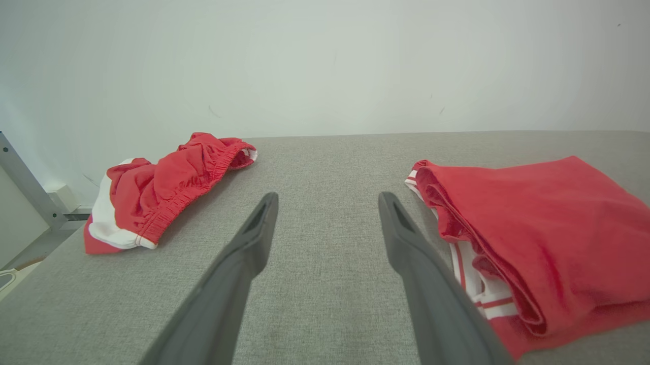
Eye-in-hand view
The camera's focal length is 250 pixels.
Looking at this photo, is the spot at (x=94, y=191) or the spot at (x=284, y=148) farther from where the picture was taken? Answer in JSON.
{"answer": "spot at (x=94, y=191)"}
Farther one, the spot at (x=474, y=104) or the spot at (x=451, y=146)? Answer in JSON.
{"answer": "spot at (x=474, y=104)"}
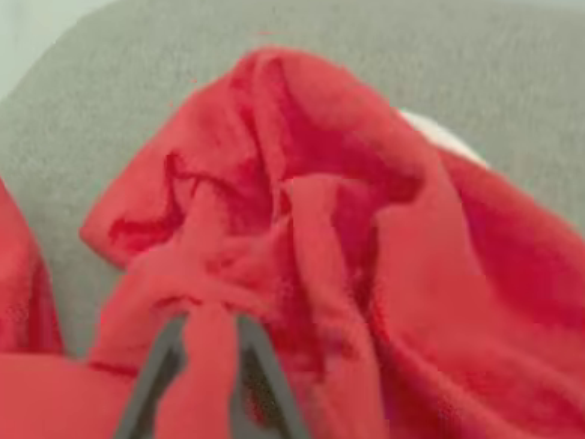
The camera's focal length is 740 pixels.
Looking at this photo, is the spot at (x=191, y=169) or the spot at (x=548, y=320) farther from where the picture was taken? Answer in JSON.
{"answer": "spot at (x=191, y=169)"}
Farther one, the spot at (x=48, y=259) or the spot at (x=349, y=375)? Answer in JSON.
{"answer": "spot at (x=48, y=259)"}
